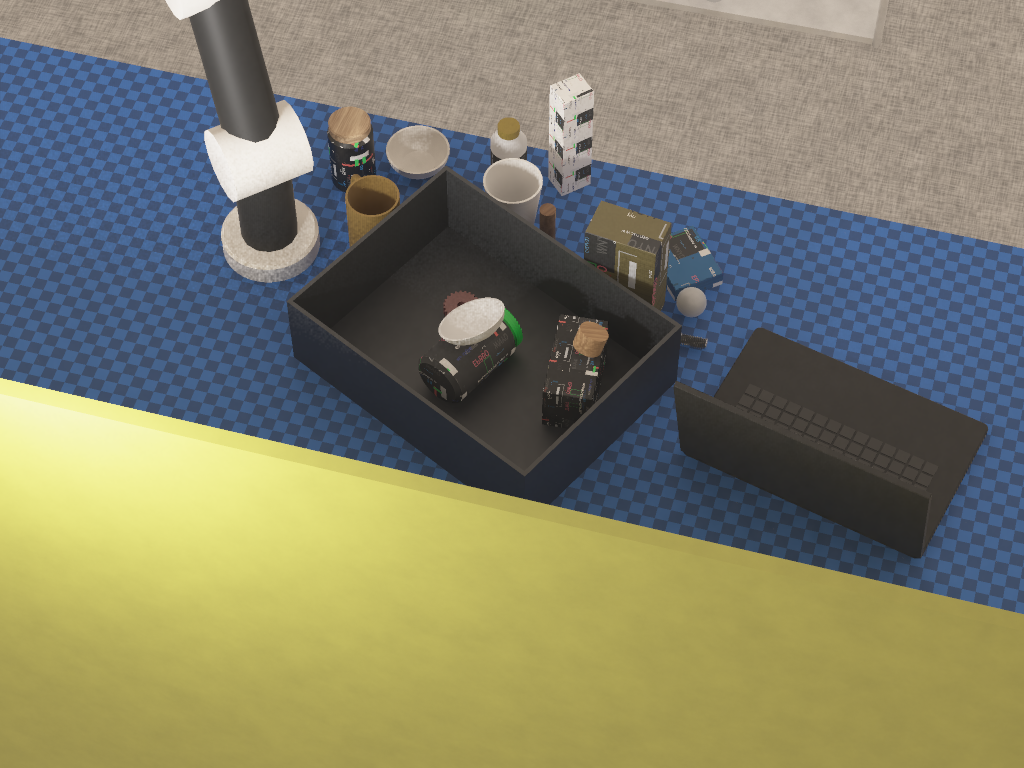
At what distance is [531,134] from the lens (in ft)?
14.495

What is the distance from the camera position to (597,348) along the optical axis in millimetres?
2916

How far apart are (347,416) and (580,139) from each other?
49.6cm

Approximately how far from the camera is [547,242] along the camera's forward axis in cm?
299.9

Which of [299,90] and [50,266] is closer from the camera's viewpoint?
[50,266]

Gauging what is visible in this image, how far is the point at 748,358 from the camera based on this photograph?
3015 millimetres

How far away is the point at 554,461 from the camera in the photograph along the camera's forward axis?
2.830 meters

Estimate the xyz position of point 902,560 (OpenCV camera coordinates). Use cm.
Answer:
(48.0, 21.7, 285.3)

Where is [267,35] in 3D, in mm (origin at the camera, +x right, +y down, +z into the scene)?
(-481, -686, 4568)

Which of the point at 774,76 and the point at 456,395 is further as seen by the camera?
the point at 774,76

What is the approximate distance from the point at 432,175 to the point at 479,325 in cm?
32.4

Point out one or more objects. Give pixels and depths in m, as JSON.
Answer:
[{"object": "box", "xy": [570, 134], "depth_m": 3.092}, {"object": "jar", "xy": [468, 362], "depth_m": 2.940}]

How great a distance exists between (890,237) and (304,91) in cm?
165.9

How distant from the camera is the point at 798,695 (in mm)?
2637

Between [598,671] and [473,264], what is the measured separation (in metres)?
0.655

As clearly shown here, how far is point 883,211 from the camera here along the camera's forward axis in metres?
4.308

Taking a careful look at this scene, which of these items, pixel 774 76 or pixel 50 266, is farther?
pixel 774 76

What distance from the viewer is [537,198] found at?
10.101 feet
